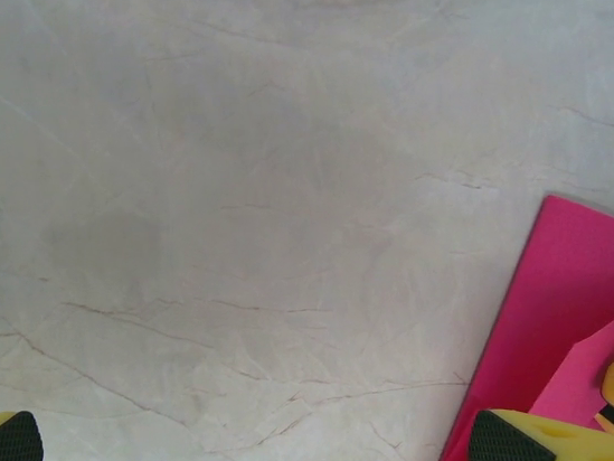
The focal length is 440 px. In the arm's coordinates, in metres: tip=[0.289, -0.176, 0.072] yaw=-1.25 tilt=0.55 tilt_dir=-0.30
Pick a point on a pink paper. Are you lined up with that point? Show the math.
Pink paper: pixel (570, 398)
Spot straight below the gripper: (195, 373)
Error right in the picture ≈ 0.150 m
Error up in the picture ≈ -0.019 m
Picture right, in the arm's axes = (cos(yaw), sin(yaw)) = (cos(-1.25), sin(-1.25)) = (0.315, -0.949)
Picture up, in the arm's axes = (-sin(yaw), cos(yaw)) = (0.949, 0.315)
Move = error right × picture right + error up × picture up = 0.150 × (0.315, -0.949) + (-0.019) × (0.949, 0.315) = (0.029, -0.148) m
New position = tip + move = (0.289, -0.176) + (0.029, -0.148) = (0.318, -0.324) m
Length of the move = √(0.029² + (-0.148)²) = 0.151 m
Lined up (within 0.02 m)? 0.151 ≥ 0.02, so no
